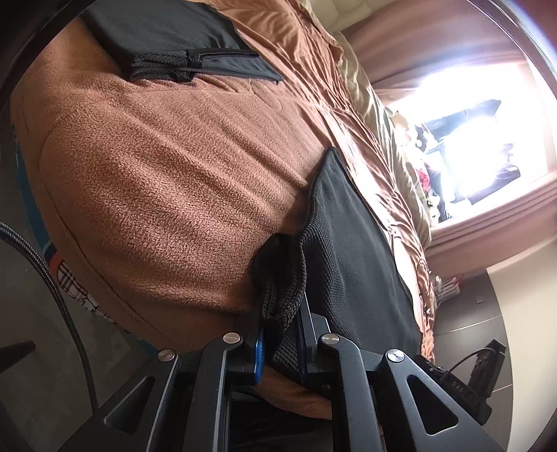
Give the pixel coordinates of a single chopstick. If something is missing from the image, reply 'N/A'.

N/A

Which lies at a shorter distance from the camera: the point at 361,355 or the point at 378,74?

The point at 361,355

Any bed in view? True or false?

True

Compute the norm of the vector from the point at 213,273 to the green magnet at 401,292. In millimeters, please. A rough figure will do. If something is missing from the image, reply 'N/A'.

N/A

